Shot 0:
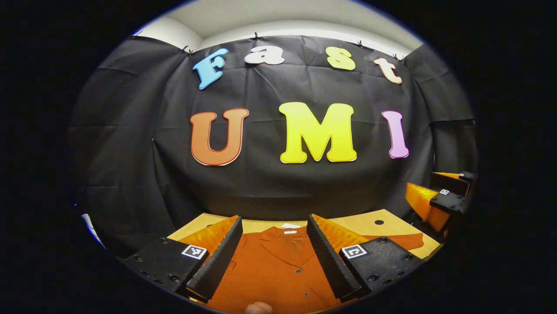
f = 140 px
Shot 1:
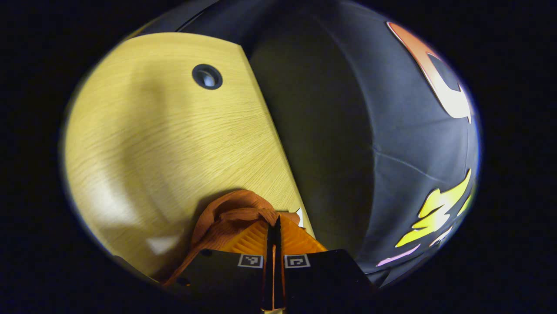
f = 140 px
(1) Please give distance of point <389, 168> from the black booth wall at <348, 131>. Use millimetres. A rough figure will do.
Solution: 114 mm
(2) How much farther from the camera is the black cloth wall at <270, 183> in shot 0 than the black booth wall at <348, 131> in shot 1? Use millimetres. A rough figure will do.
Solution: 410 mm
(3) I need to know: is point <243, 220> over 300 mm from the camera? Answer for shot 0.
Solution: Yep
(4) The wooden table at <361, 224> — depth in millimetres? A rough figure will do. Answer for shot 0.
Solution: 521 mm
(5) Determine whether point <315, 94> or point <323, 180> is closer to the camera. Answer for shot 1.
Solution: Point <315, 94>
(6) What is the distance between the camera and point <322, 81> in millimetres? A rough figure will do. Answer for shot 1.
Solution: 172 mm
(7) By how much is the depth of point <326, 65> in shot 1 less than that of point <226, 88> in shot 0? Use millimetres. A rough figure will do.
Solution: 453 mm
